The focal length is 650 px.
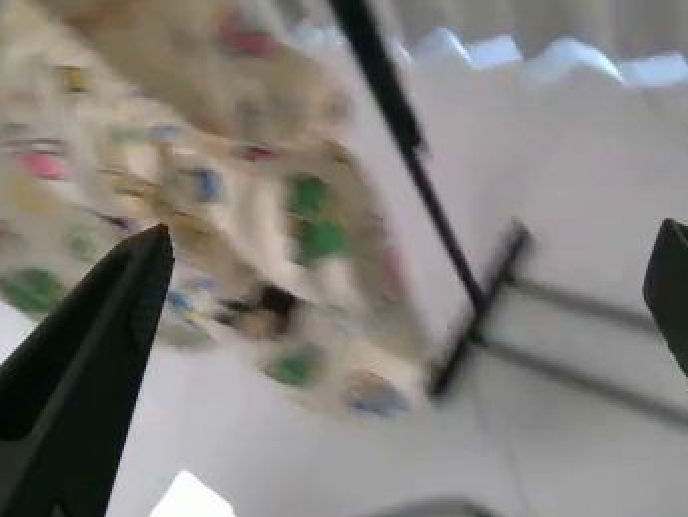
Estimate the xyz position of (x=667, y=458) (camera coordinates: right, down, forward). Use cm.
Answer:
(51.3, 31.6, 100.4)

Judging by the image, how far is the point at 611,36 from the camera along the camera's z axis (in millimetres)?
1376

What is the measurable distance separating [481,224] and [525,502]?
0.593 metres

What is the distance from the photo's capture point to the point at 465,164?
1.526 metres

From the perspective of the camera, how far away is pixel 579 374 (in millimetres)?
1133

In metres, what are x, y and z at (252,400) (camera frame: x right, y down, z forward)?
(-0.191, 0.299, 1.378)

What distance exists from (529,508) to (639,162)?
743 millimetres

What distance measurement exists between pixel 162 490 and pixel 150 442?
0.122 metres

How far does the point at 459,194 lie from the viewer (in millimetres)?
1482

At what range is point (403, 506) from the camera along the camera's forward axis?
1122 millimetres

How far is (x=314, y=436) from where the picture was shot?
1.273 metres

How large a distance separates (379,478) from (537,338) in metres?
0.389

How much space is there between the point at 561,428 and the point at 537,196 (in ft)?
1.701

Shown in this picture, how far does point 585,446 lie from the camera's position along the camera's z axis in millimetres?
1063

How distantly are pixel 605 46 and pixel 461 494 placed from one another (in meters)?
0.999

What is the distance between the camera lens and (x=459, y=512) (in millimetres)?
1082

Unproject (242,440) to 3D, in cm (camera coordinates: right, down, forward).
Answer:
(-20.5, 37.0, 132.9)

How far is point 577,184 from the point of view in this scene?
1.365 meters
